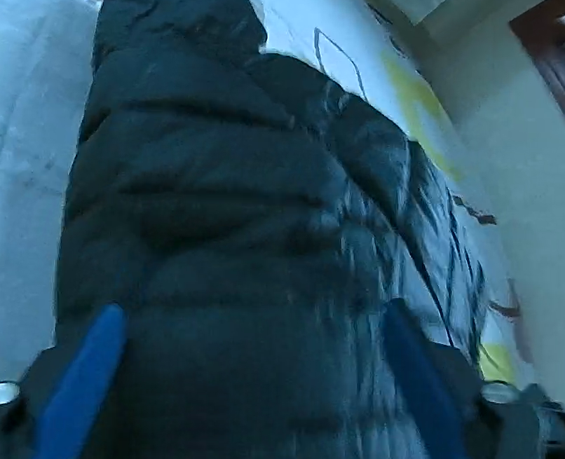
Depth reading at the black puffer jacket at x=252, y=221? (in cm) Leave out the unit.
Answer: 15.2
I need the actual distance from pixel x=362, y=191 to pixel x=533, y=349, not the on-screen one. (in cm) Leave out the unit.
Answer: 69.5
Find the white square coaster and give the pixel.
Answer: White square coaster not found.
What's the distance from my viewpoint to pixel x=152, y=418? (in cm) Leave out the unit.
Answer: 11.0
